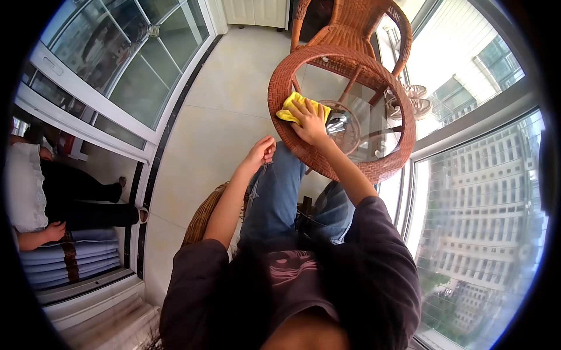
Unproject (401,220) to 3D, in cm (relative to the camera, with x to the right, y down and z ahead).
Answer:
(53.6, 21.5, 63.3)

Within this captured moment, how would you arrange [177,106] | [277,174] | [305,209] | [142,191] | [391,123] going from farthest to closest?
[177,106]
[142,191]
[391,123]
[305,209]
[277,174]

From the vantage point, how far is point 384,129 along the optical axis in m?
0.755

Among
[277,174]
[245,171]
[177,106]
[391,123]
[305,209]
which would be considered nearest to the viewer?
[245,171]

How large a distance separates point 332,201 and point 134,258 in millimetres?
1316

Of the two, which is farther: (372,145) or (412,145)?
(372,145)

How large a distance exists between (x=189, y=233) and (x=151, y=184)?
0.908m

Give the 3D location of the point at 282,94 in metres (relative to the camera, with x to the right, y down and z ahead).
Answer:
(0.009, -0.237, 0.520)

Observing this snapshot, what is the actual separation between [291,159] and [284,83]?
24.8 centimetres

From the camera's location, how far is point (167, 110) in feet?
3.341

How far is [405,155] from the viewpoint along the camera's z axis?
1.645ft

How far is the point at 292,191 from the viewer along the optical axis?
20.82 inches

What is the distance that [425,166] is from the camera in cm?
70.1

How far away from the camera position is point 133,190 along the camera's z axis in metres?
0.963

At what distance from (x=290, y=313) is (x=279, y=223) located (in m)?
0.379

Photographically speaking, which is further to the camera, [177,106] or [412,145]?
[177,106]

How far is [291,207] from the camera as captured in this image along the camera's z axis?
0.533m

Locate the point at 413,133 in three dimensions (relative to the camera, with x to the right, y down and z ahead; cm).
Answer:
(49.4, -14.0, 51.7)

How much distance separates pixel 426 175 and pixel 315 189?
0.770 m

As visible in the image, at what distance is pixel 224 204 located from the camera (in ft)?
1.212

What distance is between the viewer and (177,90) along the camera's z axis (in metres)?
1.038

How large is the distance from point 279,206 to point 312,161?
0.161 metres

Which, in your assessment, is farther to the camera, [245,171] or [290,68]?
[290,68]
